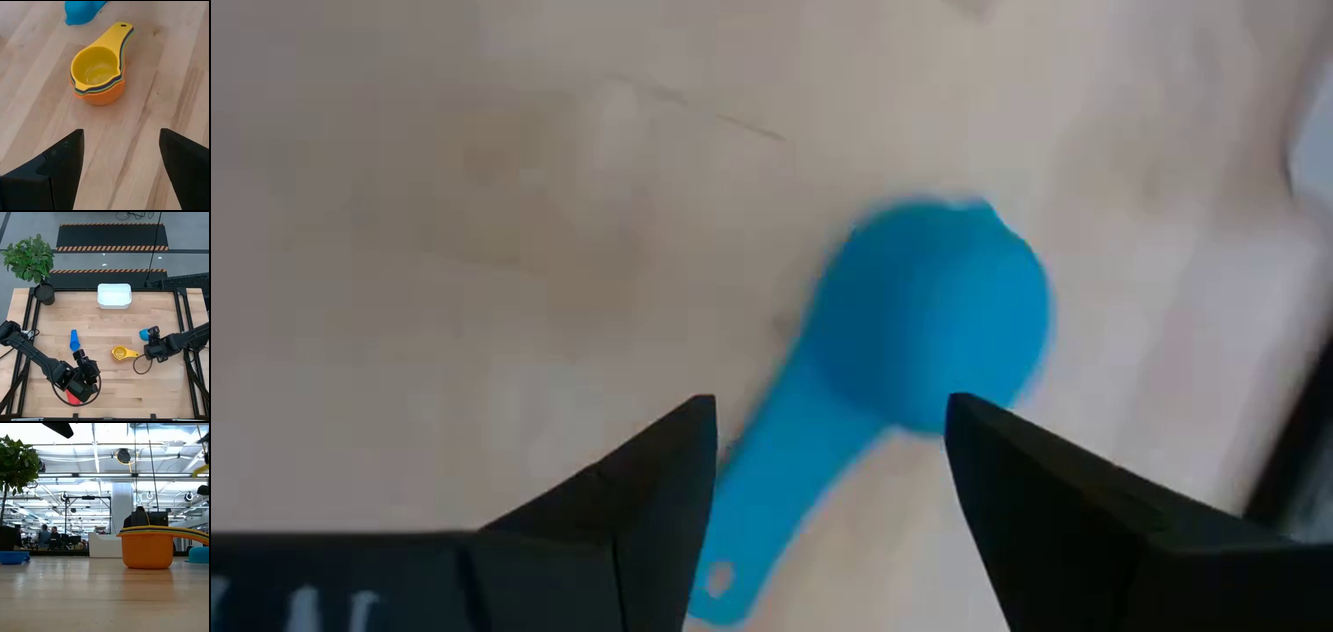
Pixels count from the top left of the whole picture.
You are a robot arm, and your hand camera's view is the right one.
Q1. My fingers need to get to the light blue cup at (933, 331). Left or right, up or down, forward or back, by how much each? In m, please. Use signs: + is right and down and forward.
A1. [0.028, -0.005, 0.032]

